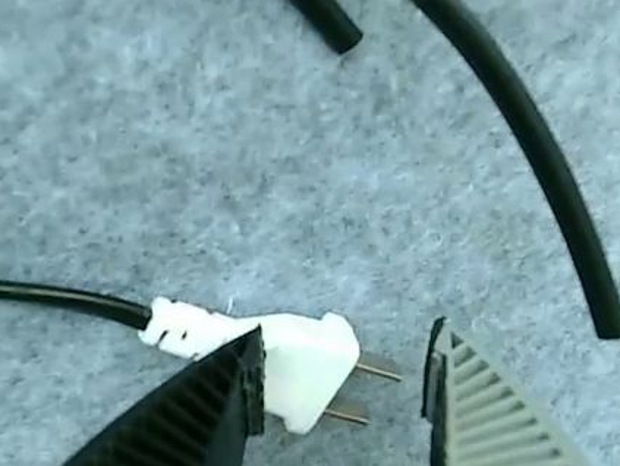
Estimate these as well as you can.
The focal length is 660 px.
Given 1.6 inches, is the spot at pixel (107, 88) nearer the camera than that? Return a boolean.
false

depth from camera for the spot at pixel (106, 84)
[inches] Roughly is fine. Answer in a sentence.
The spot at pixel (106, 84) lies at roughly 4 inches from the camera.

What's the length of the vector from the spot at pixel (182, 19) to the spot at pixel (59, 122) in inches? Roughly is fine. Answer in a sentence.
Taking depth into account, the spot at pixel (182, 19) and the spot at pixel (59, 122) are 1 inch apart.

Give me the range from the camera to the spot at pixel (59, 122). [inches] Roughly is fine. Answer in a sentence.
The z-distance from the camera to the spot at pixel (59, 122) is 4 inches.

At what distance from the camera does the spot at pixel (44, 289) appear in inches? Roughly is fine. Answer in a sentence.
From the viewpoint of this photo, the spot at pixel (44, 289) is 4 inches away.

